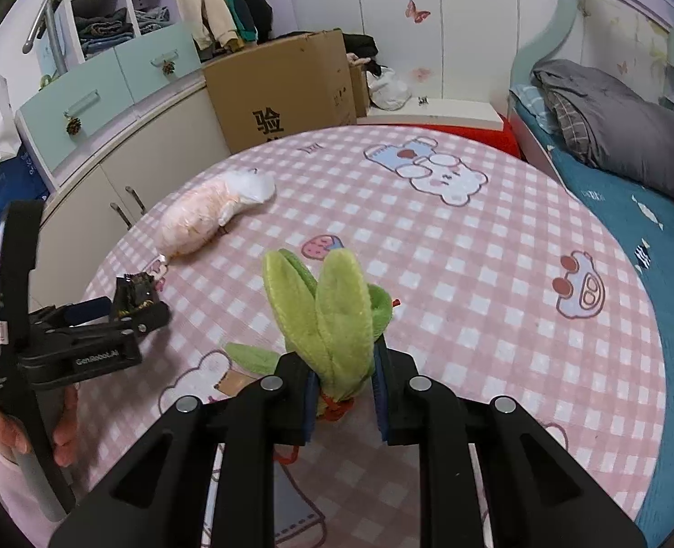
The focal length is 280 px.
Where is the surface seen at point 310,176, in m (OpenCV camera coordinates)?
(-0.028, -0.102, 0.280)

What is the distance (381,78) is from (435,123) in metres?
0.335

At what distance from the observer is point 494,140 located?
3.290 ft

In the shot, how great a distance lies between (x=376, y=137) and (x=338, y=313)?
11.40 inches

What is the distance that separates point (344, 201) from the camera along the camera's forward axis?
0.798 feet

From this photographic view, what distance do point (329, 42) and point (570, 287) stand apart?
981 mm

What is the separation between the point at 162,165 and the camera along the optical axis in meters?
0.726

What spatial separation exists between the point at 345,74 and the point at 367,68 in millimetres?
276

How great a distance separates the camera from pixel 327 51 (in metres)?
0.707

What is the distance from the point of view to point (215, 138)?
92.6 cm

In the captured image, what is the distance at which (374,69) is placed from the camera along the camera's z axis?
1.051 m

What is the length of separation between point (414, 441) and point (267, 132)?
103.5 cm

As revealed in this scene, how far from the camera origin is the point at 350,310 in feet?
0.289

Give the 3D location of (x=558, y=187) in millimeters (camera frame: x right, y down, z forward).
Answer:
(226, -85, 209)

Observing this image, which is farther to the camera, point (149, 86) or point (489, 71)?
point (489, 71)

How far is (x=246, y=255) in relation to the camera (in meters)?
0.222

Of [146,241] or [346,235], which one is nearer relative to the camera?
[346,235]

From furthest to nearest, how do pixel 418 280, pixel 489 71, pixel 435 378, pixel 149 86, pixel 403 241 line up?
pixel 489 71, pixel 149 86, pixel 403 241, pixel 418 280, pixel 435 378

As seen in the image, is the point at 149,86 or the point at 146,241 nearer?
the point at 146,241

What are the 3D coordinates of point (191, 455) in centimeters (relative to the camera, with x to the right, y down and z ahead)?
(-3.7, 4.6, 5.2)

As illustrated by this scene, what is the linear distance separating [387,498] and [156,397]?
0.159m

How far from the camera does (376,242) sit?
0.206 m

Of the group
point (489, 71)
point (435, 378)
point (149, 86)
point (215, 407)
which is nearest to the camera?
point (215, 407)
